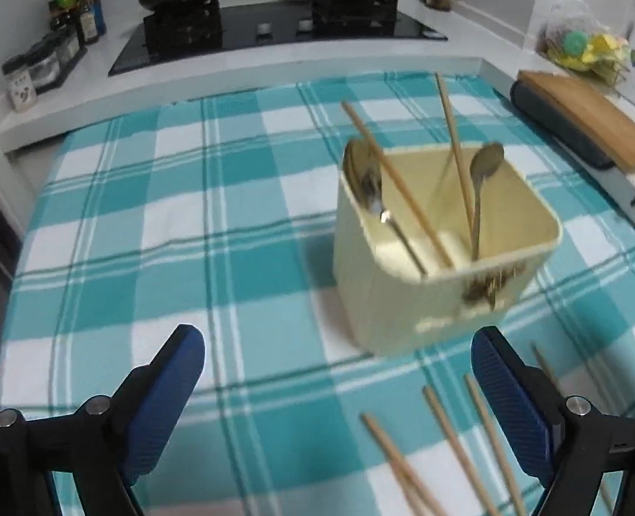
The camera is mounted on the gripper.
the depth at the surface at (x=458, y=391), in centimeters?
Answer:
Depth: 28.3cm.
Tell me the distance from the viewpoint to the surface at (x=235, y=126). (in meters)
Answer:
Estimated at 0.522m.
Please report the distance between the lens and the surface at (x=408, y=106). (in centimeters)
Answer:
Looks like 58.0cm.
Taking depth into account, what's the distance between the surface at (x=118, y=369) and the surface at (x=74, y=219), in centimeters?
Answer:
About 23.4cm.
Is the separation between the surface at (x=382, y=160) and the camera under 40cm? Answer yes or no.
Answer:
yes
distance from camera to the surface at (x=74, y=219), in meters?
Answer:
I'd say 0.402m.
